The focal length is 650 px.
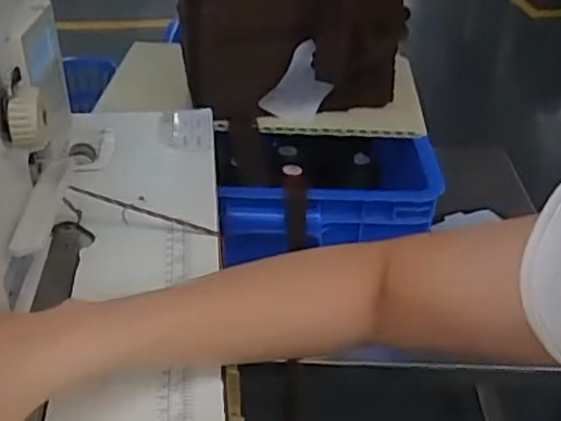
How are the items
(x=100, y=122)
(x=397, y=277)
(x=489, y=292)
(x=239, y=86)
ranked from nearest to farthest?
(x=489, y=292) → (x=397, y=277) → (x=100, y=122) → (x=239, y=86)

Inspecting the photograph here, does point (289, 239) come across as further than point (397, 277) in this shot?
Yes

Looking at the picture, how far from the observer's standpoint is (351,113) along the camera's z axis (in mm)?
805

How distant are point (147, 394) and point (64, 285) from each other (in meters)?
0.15

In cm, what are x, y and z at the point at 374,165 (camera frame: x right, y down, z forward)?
(13.5, -6.5, 95.5)

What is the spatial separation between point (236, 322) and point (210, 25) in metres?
0.44

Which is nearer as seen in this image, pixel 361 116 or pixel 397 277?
pixel 397 277

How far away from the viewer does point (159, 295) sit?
377 mm

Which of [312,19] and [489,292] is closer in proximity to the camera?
[489,292]

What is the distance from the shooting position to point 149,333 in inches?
14.17

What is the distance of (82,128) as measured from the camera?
2.130 feet

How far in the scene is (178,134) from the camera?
2.183ft

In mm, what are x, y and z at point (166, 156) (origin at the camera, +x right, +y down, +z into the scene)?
(-112, -54, 639)

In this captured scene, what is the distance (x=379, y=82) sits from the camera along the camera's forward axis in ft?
2.62

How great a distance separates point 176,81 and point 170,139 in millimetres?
199

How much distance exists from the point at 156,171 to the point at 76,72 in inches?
20.70

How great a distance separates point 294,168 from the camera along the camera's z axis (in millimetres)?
876

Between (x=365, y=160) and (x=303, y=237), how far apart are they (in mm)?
242

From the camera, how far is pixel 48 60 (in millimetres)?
497

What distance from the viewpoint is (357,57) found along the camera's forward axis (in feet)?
2.45

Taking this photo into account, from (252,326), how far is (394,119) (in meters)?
0.48

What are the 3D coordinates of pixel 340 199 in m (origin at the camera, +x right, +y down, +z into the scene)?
(0.063, -0.011, 0.689)

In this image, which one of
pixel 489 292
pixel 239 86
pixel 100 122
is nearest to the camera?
pixel 489 292
